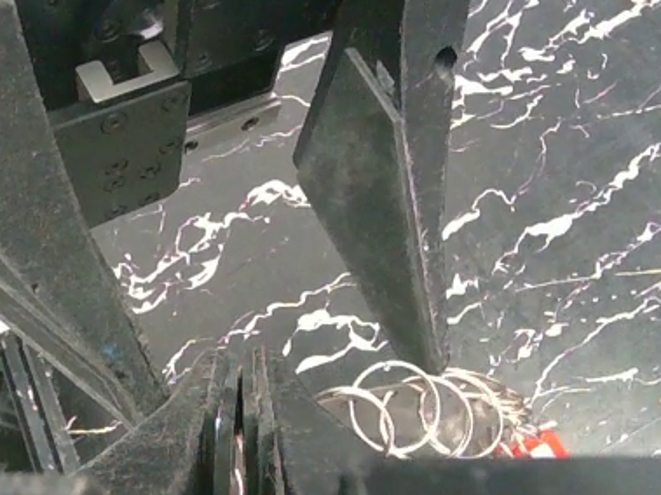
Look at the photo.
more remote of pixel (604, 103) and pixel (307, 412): pixel (604, 103)
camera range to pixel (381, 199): 7 inches
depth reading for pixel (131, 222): 20 inches
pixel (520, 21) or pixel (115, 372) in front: pixel (115, 372)
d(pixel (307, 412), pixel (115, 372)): 2 inches
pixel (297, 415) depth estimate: 4 inches
